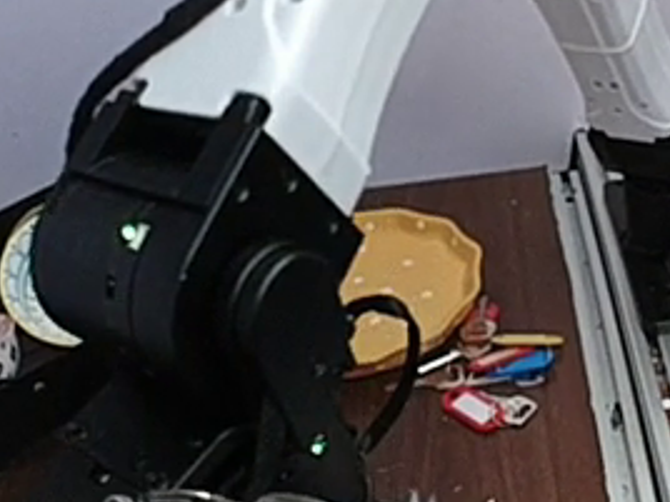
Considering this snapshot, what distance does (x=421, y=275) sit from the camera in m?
0.643

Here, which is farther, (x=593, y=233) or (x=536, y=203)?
(x=536, y=203)

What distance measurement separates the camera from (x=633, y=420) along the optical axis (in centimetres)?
48.5

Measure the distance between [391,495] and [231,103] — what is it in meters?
0.332

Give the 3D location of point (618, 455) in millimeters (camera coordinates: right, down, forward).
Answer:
(164, 123, 466)

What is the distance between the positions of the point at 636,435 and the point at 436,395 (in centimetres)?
13.3

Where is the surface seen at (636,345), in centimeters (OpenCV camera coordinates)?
(20.0, 6.6, 53.7)

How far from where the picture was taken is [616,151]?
0.525 meters

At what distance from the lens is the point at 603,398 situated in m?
0.506

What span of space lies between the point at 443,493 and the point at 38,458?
0.286 m

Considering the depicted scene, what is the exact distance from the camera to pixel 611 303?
57.8 cm

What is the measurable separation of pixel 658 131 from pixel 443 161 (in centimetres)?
33.0

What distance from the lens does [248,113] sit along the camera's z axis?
20.2 cm

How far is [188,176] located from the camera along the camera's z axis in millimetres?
201

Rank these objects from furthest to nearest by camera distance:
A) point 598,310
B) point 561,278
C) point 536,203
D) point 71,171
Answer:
point 536,203 → point 561,278 → point 598,310 → point 71,171

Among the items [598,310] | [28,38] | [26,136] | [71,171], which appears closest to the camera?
[71,171]

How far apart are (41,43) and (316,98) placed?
0.701 meters

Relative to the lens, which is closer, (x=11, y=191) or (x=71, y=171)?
(x=71, y=171)

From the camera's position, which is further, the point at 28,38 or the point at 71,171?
the point at 28,38

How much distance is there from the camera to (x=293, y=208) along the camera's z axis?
215mm

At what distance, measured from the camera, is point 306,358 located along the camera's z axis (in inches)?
8.31

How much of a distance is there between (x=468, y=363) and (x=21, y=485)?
1.045 ft

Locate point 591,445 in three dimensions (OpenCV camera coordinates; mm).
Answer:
(149, 118, 475)
